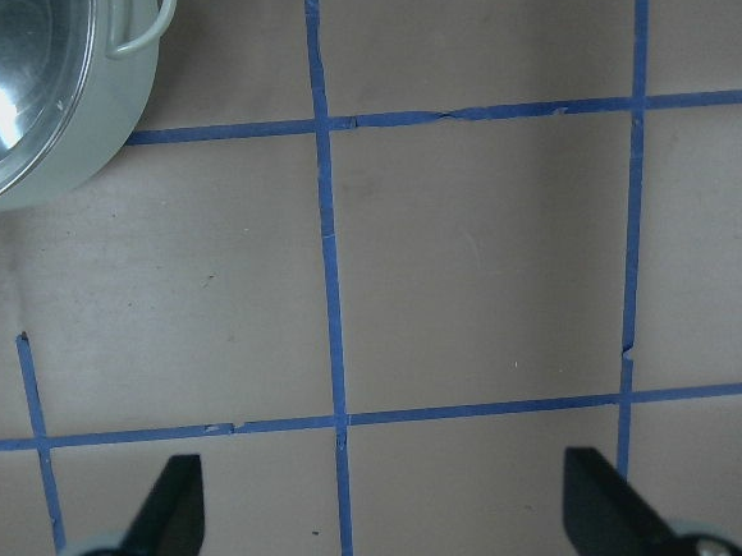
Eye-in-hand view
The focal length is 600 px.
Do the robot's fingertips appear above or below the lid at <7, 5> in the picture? The robot's fingertips appear below the lid at <7, 5> in the picture.
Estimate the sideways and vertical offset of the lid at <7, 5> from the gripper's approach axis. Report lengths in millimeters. Move 221 mm left and 187 mm up.
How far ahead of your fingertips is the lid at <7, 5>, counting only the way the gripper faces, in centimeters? 24 cm in the pointing direction.
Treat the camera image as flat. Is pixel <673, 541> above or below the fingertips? Pixel <673, 541> appears below the fingertips in the camera image.
